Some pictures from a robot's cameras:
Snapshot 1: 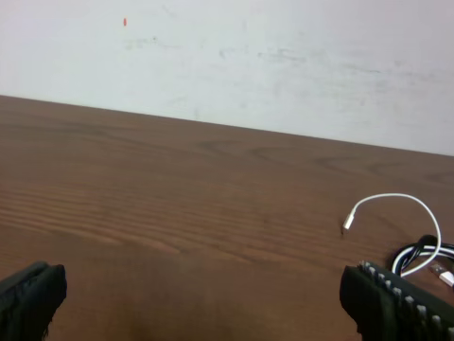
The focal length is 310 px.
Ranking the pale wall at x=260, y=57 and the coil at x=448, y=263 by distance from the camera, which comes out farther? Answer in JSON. {"answer": "pale wall"}
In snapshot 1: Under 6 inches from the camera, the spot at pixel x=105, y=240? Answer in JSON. {"answer": false}
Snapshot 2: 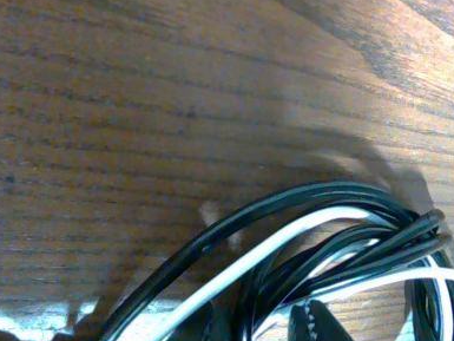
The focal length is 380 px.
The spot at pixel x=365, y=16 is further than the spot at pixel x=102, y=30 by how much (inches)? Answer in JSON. {"answer_in": 0.8}
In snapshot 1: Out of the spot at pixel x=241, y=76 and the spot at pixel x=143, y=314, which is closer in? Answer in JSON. {"answer": "spot at pixel x=143, y=314"}
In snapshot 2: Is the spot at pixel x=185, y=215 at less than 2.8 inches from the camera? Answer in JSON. {"answer": false}
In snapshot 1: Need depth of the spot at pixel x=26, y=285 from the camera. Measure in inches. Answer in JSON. {"answer_in": 3.0}
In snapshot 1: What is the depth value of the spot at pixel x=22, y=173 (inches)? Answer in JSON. {"answer_in": 15.2}
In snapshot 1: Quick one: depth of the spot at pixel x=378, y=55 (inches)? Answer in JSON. {"answer_in": 21.2}
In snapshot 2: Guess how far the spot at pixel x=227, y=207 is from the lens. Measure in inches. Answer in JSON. {"answer_in": 3.9}
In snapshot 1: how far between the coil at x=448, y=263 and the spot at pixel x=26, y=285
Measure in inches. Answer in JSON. {"answer_in": 16.0}
